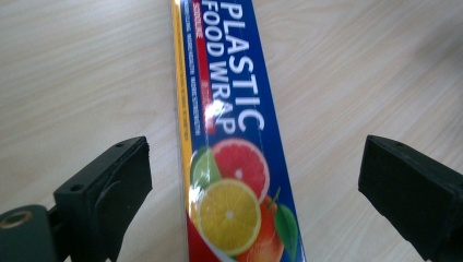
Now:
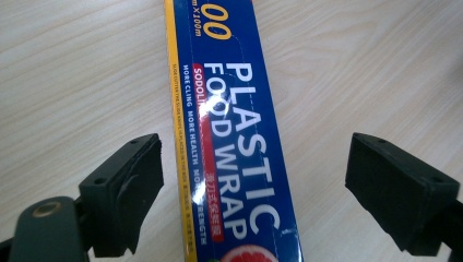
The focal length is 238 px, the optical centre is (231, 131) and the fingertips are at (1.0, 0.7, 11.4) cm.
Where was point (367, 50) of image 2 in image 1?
[345, 25]
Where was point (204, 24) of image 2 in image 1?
out of view
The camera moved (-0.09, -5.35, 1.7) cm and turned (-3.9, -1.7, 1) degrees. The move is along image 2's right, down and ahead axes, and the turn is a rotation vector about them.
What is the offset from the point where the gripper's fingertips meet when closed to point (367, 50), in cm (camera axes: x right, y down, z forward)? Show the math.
In image 1: (345, 25)
Lens distortion: small
Corrected for the turn = (345, 25) rotated by (3.9, 1.7, -1) degrees = (356, 1)
Shift in y = 1 - 50 = -49 px
Pixels from centre = 1 - 131 = -130 px
Depth = (focal length * move down - pixels from centre * move ahead) / shift = (238 * (-5.35) - (-130) * 1.7) / (-49) = (-1273.3 - (-221)) / (-49) = -1052.3 / (-49) = 21.5 cm
Right of the camera = (x - centre x) * depth / focal length = (367 - 231) * 21.5 / 238 = 12.3 cm
Down from the camera = (y - centre y) * depth / focal length = (50 - 131) * 21.5 / 238 = -7.3 cm
From the fingertips = (right, down, depth) - fingertips = (12.3, -7.3, 21.5) - (1.0, 0.7, 11.4) = (11.3, -8.0, 10.1) cm
Would the fingertips close on that exact spot? no
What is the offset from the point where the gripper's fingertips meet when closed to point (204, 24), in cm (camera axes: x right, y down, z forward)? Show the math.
In image 1: out of view, so can't triangulate
Estimated depth ~ 12.4 cm
Right of the camera = (x - centre x) * depth / focal length = (204 - 231) * 12.4 / 238 = -1.4 cm
Down from the camera = (y - centre y) * depth / focal length = (24 - 131) * 12.4 / 238 = -5.6 cm
From the fingertips = (right, down, depth) - fingertips = (-1.4, -5.6, 12.4) - (1.0, 0.7, 11.4) = (-2.4, -6.3, 1.0) cm
Would the fingertips close on that exact spot? no
